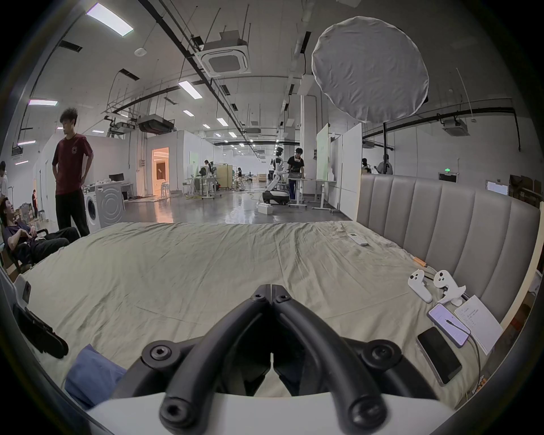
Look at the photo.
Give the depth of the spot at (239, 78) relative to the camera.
I'd estimate 4.821 metres.

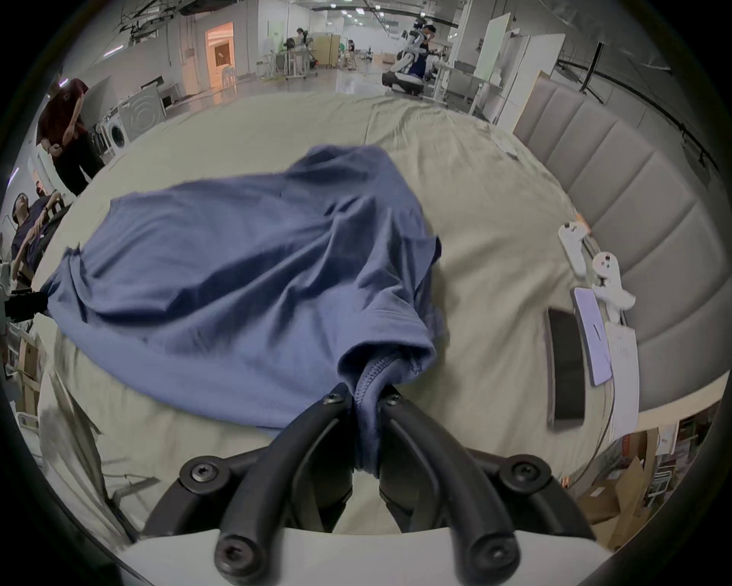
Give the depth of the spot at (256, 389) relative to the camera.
I'd estimate 0.145 metres.

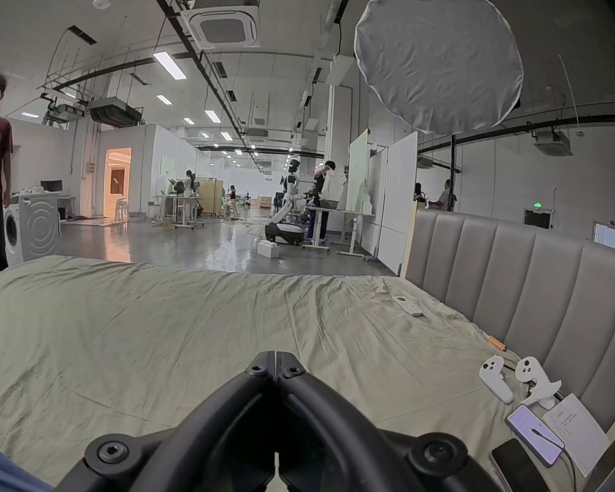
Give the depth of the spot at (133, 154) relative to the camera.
I'd estimate 5.523 metres.

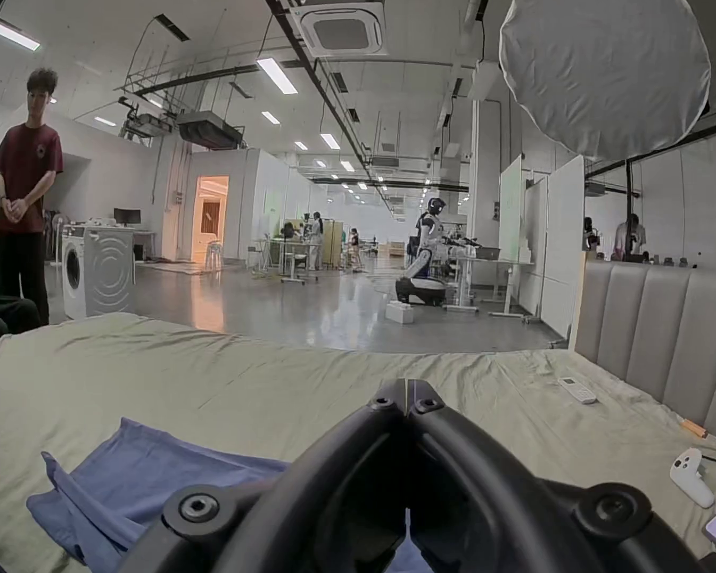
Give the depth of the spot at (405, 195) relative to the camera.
I'd estimate 7.460 metres.

